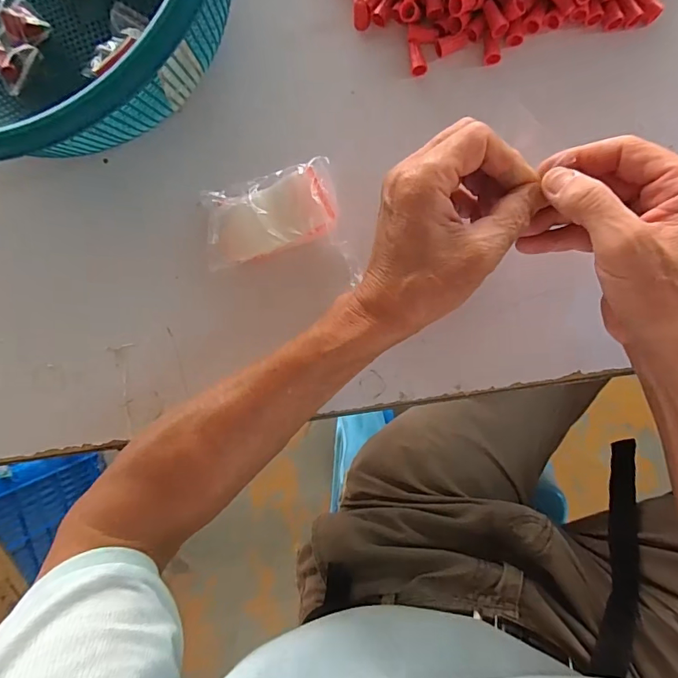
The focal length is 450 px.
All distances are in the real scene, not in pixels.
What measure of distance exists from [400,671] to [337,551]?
4.34 inches

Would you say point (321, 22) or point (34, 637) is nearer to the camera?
point (34, 637)

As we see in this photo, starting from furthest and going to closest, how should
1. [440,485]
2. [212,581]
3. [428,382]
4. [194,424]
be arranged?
[212,581] → [440,485] → [428,382] → [194,424]

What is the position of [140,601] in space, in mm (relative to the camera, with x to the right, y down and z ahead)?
(-108, 144, 260)

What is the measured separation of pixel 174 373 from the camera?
350 mm

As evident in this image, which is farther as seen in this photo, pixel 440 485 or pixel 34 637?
pixel 440 485

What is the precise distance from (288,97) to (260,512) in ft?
3.59

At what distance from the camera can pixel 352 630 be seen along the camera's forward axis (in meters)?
0.30

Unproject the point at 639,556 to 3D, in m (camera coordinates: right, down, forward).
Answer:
(0.262, 0.189, 0.377)

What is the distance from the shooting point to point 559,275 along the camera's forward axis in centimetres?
30.0

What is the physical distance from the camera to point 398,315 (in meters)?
0.25

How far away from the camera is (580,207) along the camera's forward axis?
0.22m

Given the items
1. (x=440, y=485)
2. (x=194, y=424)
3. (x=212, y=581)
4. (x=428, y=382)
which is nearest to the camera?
(x=194, y=424)

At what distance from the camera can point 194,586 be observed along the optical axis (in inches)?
44.84

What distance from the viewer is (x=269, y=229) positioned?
12.62 inches

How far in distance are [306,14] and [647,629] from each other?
54.7cm

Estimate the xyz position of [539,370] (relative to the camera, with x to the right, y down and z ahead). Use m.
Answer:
(0.143, 0.022, 0.309)

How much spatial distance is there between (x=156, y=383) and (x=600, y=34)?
1.334 ft

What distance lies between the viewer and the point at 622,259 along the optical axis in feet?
0.69

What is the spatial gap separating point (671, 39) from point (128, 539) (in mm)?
480

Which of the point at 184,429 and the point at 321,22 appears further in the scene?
the point at 321,22

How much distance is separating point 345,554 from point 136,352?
241 mm

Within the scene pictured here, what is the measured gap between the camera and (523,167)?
0.24 meters
